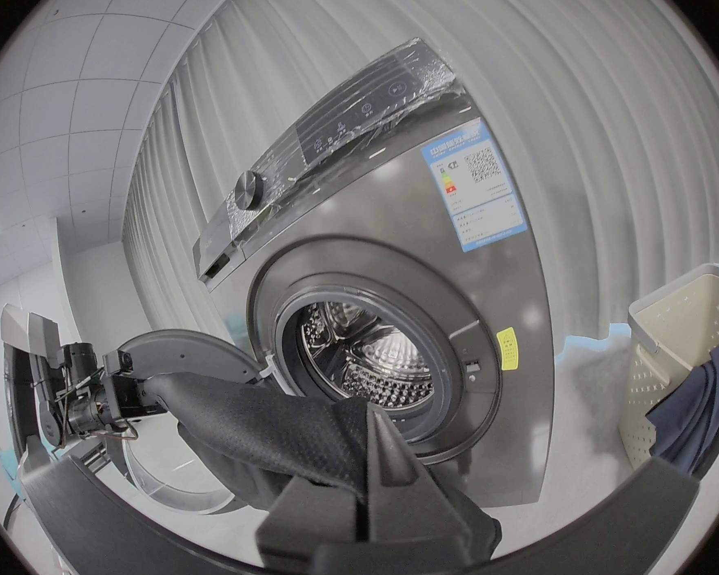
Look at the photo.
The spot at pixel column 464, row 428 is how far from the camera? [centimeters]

about 27.0 centimeters

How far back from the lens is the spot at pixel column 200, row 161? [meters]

about 1.042 meters

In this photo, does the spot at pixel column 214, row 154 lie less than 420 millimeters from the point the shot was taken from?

nope

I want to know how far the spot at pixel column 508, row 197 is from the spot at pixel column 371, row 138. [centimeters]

about 14.8 centimeters

